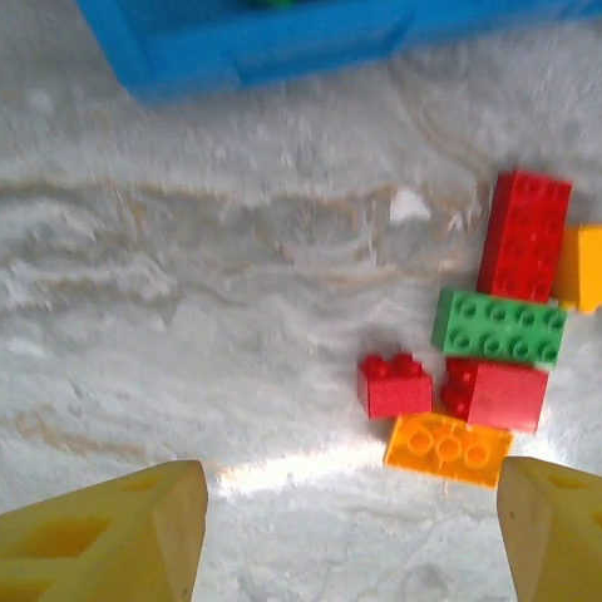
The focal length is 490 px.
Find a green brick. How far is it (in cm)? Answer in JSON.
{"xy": [478, 325], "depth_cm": 24.8}
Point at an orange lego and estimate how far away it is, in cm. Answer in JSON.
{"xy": [433, 444], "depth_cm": 25.5}
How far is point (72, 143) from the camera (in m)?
0.227
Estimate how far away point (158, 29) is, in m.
0.223
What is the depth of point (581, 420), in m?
0.285
